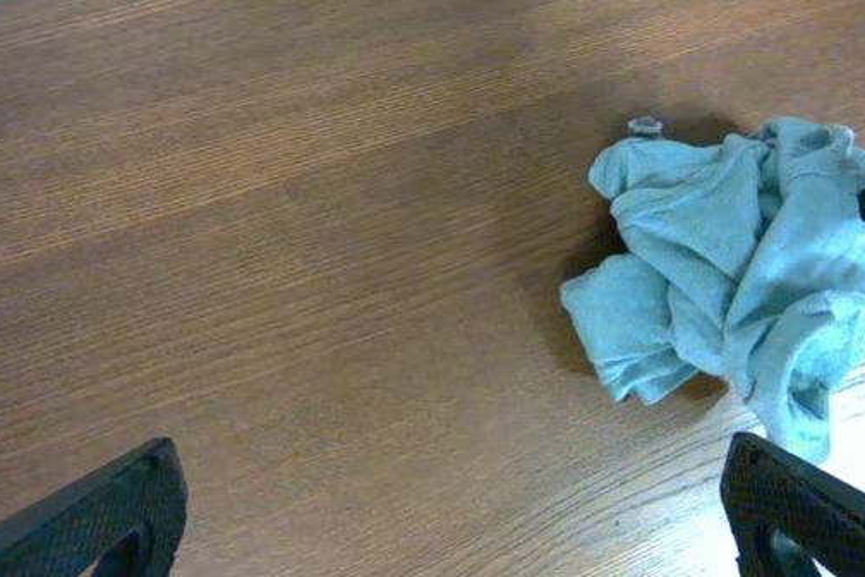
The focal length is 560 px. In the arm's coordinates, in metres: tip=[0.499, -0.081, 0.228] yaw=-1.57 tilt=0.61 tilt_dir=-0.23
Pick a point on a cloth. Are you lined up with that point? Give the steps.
Cloth: pixel (749, 292)
Where the gripper would land if lowered vertically: (391, 380)
Error right in the picture ≈ 0.166 m
Error up in the picture ≈ 0.046 m
Picture right, in the arm's axes = (cos(yaw), sin(yaw)) = (cos(-1.57), sin(-1.57)) = (0.001, -1.000)
Picture up, in the arm's axes = (-sin(yaw), cos(yaw)) = (1.000, 0.001)
Move = error right * picture right + error up * picture up = 0.166 * (0.001, -1.000) + 0.046 * (1.000, 0.001) = (0.046, -0.166) m
New position = tip + move = (0.499, -0.081) + (0.046, -0.166) = (0.545, -0.247) m
Distance to move = sqrt(0.046^2 + (-0.166)^2) = 0.172 m
Lined up (within 0.02 m)? 0.172 >= 0.02, so no
